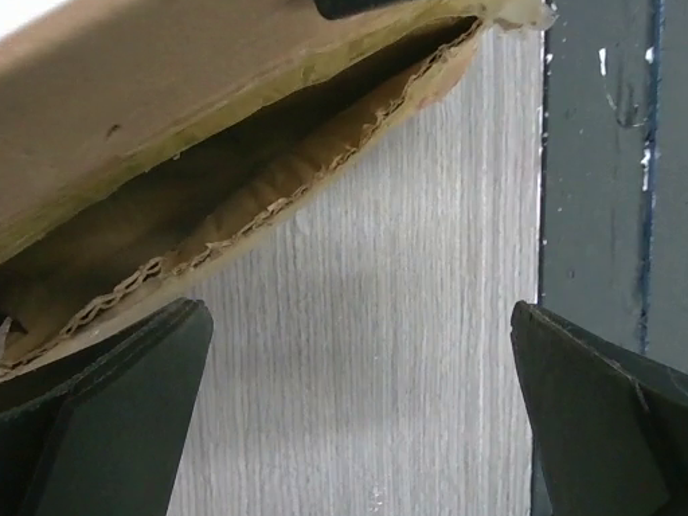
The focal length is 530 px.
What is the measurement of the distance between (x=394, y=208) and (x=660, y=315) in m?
0.158

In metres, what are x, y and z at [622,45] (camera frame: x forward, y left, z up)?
(0.252, -0.139, 0.106)

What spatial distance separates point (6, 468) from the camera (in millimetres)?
69

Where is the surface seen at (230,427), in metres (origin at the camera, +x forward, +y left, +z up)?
(0.241, 0.051, -0.076)

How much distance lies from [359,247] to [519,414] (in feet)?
0.395

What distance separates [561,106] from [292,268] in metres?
0.152

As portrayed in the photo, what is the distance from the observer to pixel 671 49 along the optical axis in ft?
0.841

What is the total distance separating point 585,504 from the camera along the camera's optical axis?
0.330 ft

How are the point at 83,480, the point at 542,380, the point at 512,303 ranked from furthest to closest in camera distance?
the point at 512,303
the point at 542,380
the point at 83,480

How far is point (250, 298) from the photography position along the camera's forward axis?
0.235 metres

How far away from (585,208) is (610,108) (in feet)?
0.171

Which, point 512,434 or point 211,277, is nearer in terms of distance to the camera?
point 211,277

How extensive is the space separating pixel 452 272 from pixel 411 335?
0.117ft

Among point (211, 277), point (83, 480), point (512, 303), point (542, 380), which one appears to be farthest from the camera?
point (512, 303)

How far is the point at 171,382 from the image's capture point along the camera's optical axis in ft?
0.411

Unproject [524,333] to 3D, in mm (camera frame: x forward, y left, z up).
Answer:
(139, -48, -20)

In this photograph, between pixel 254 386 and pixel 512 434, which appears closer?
pixel 254 386

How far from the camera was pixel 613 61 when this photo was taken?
25.3 cm

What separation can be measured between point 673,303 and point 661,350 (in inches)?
1.03

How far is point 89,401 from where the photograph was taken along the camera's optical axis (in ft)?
0.290

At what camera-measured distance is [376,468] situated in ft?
0.837

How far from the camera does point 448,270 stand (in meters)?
0.250

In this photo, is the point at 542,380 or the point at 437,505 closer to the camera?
the point at 542,380
